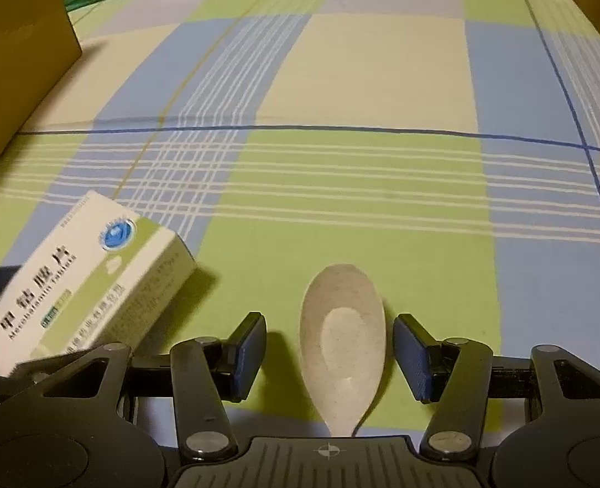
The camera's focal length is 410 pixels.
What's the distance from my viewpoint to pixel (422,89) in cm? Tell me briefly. Looks like 26.8 cm.
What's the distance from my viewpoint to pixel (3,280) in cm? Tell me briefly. 17.1 cm from the camera.
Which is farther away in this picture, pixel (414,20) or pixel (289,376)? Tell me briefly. Pixel (414,20).
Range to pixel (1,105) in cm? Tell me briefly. That's 29.0 cm.
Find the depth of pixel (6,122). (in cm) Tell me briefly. 30.2 cm from the camera.
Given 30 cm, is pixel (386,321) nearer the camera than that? Yes.
